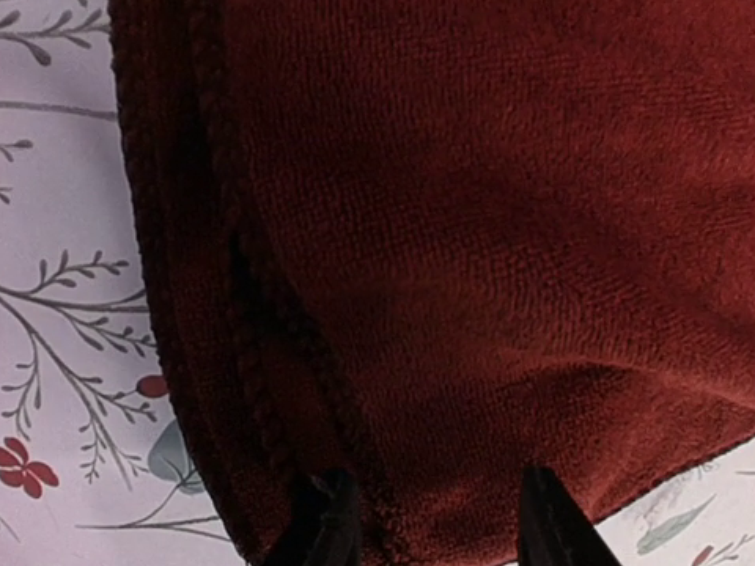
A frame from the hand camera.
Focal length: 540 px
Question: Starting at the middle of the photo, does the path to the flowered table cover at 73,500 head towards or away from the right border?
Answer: Away from

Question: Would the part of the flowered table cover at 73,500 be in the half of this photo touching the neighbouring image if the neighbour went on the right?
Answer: No

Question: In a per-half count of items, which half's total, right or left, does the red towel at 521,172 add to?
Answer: Right

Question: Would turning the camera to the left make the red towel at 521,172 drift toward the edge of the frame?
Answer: Yes

